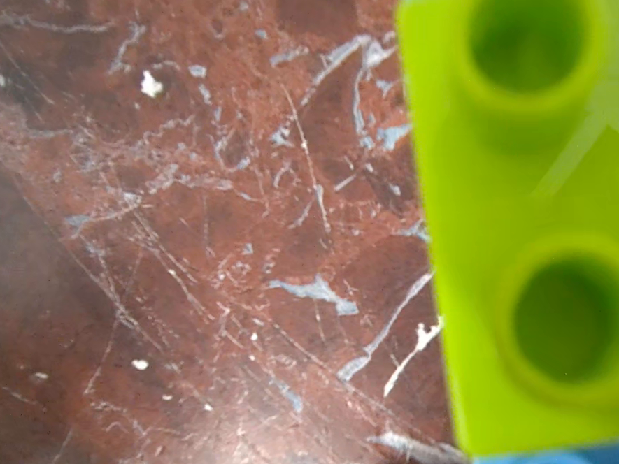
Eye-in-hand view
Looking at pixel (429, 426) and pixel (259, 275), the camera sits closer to pixel (429, 426).
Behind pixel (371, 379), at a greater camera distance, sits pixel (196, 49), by 1.2 in.
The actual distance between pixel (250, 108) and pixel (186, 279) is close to 1.7 in.
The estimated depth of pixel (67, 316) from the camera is 5.4 in.
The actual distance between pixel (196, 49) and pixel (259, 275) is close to 2.2 in.
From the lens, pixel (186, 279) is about 5.0 in away.
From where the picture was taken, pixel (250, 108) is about 5.1 in away.
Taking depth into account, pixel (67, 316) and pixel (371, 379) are 3.1 in apart.
